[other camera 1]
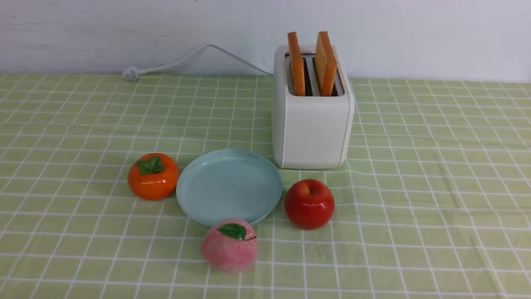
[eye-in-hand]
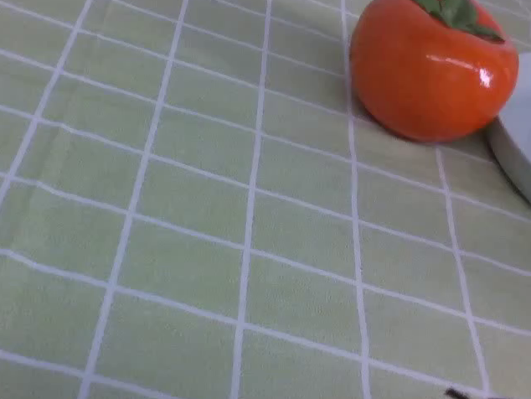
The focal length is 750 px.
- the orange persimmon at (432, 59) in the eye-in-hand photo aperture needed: 0.08 metres
